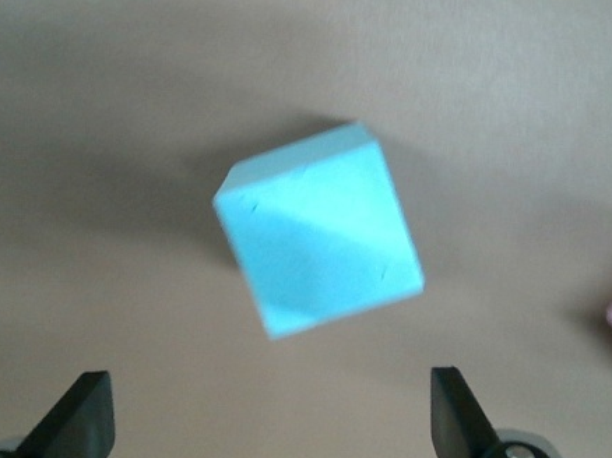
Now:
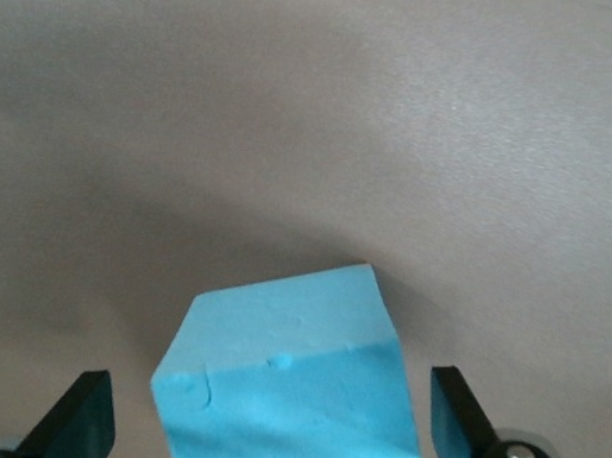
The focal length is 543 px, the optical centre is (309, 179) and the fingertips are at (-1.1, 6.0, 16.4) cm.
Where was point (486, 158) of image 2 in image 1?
[435, 27]
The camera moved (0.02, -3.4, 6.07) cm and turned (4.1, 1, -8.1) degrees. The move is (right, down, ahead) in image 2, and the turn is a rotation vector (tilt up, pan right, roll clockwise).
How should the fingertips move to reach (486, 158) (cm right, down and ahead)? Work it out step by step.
Match in image 1: (435, 27)
Lens distortion: small
Without the rotation = (435, 27) rotated by (-4.1, -1, 8.1) degrees = (440, 87)
Shift in y = 87 - 158 = -71 px
Pixels from centre = 87 - 179 = -92 px
Depth = (focal length × move down - pixels from centre × move ahead) / shift = (543 × (-3.4) - (-92) × 6.07) / (-71) = (-1846.2 - (-558.44)) / (-71) = -1287.76 / (-71) = 18.1 cm
Right of the camera = (x - centre x) × depth / focal length = (486 - 309) × 18.1 / 543 = 5.9 cm
Down from the camera = (y - centre y) × depth / focal length = (158 - 179) × 18.1 / 543 = -0.7 cm
Offset = (right, down, depth) - fingertips = (5.9, -0.7, 18.1) - (-1.1, 6.0, 16.4) = (7.0, -6.7, 1.7) cm
Between the fingers? no
